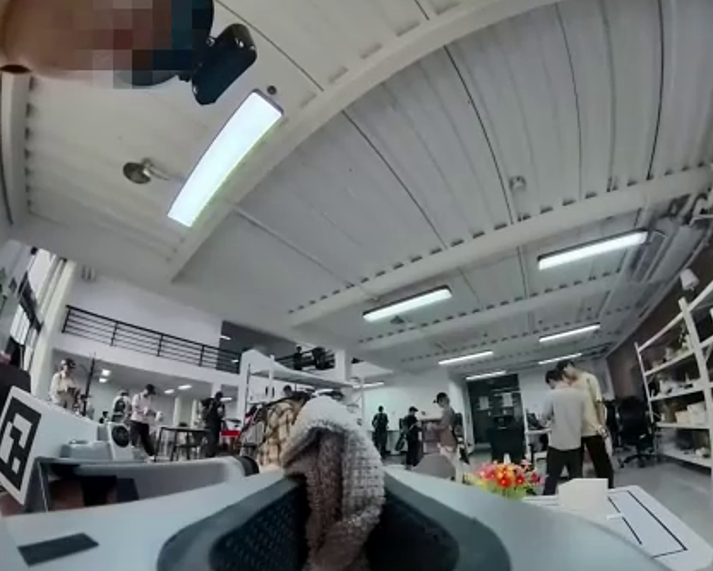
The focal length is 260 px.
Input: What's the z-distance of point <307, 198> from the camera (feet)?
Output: about 7.5 feet
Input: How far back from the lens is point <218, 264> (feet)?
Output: about 9.8 feet
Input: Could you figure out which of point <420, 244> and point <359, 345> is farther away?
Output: point <359, 345>
